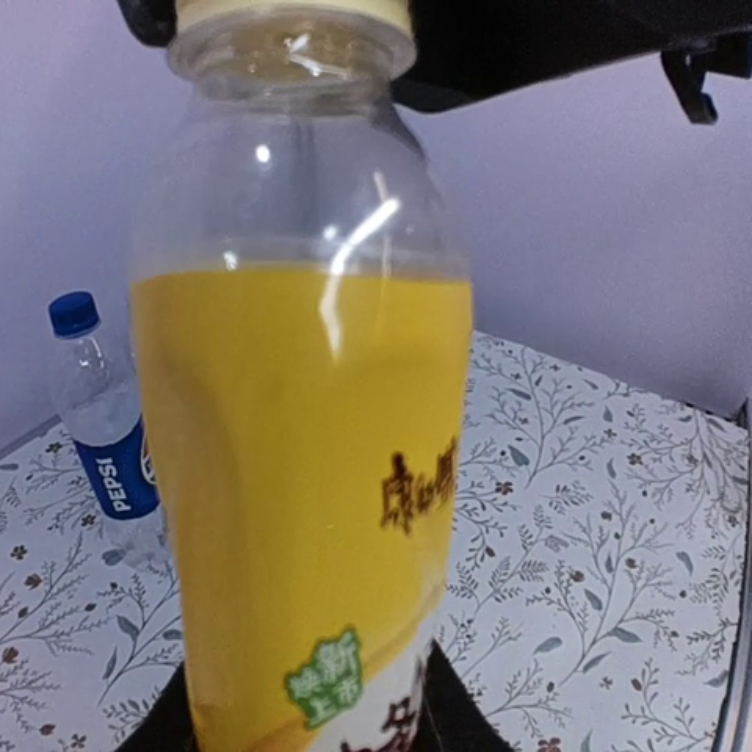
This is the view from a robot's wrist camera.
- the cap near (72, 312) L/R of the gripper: left
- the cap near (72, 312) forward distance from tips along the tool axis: 22.4cm
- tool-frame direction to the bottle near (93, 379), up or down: down
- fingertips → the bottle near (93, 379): 26.9cm
